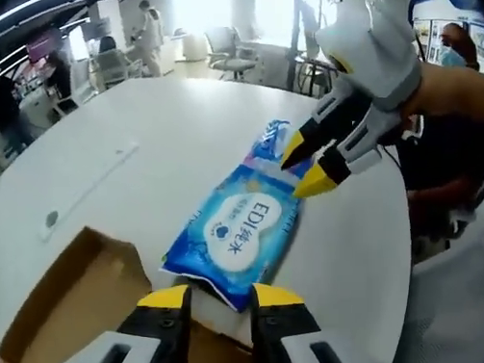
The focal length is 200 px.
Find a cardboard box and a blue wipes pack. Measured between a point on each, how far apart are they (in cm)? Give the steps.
Cardboard box: at (94, 284), depth ≈ 20.9 cm
Blue wipes pack: at (231, 246), depth ≈ 21.9 cm
Gap in the image plane ≈ 18.6 cm
Depth gap = 21.9 - 20.9 = 1.0 cm
Distance = √(gap in the image plane² + depth gap²) = √(18.6² + 1.0²) = 18.6 cm
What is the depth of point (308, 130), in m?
0.20
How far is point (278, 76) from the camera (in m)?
1.98
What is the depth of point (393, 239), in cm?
23.0
